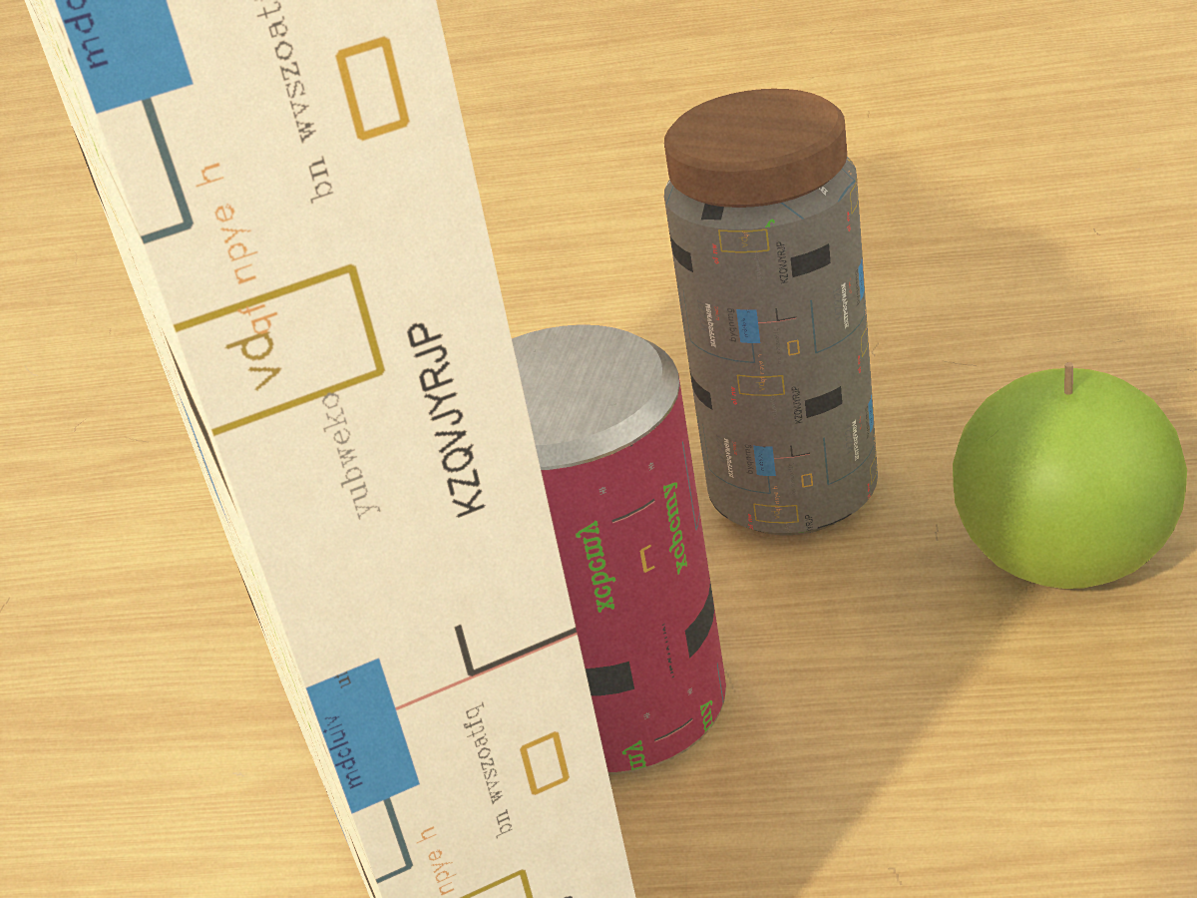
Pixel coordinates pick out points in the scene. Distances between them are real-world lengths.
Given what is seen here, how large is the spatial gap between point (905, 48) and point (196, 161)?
2.313 feet

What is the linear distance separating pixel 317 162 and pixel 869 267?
1.566ft

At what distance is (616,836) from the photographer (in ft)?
1.134

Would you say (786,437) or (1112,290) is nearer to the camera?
(786,437)

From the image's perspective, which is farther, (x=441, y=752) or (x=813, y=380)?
(x=813, y=380)

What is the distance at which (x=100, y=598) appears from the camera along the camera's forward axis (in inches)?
23.04

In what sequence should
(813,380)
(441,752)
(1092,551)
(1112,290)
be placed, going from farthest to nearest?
(1112,290) > (813,380) > (1092,551) > (441,752)

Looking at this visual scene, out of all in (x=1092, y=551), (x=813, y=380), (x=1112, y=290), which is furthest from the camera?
(x=1112, y=290)

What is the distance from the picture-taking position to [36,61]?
3.590ft

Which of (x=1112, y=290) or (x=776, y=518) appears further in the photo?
(x=1112, y=290)

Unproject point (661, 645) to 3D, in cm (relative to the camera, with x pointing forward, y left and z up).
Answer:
(44.6, -1.8, -5.5)

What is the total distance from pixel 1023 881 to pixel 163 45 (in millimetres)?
313

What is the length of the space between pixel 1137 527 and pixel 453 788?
0.248 metres

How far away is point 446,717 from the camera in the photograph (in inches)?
12.15

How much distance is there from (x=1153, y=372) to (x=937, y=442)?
8.9 cm

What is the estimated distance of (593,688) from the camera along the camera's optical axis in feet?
1.472

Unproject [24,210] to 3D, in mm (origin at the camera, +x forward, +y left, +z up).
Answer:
(888, 322, 134)

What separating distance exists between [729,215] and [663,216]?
11.22 inches

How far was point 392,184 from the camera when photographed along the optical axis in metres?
0.250

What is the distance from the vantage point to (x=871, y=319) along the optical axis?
0.657 meters

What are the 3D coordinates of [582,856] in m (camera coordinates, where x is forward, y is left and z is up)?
(0.344, 0.004, -0.088)

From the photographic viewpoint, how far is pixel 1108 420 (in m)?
0.473

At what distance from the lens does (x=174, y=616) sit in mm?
570
